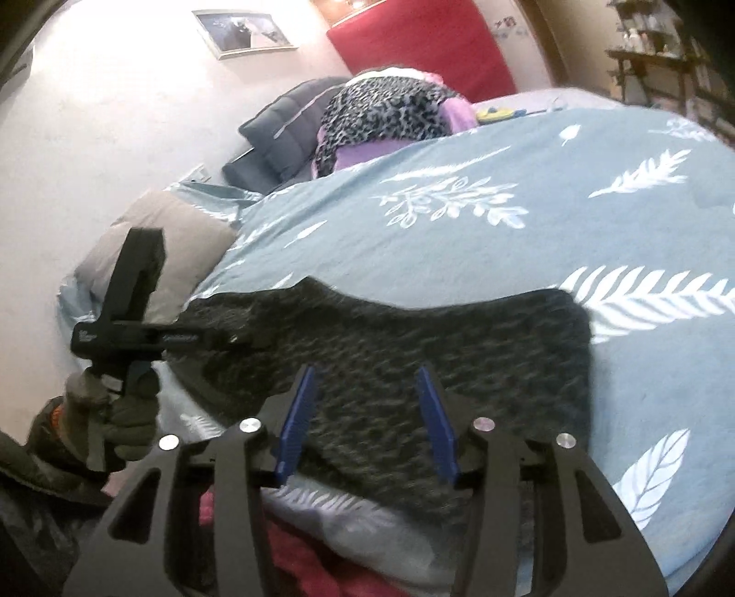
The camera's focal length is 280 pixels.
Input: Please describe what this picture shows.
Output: A wrist or hand-held gripper camera looks over a bed with a blue, white leaf-patterned cover, on which a dark patterned cloth is spread in front of the gripper's jaws, while another gripper held by a gloved hand appears at the left.
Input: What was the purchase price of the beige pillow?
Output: The photo cannot show its price.
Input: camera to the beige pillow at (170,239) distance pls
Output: 67 cm
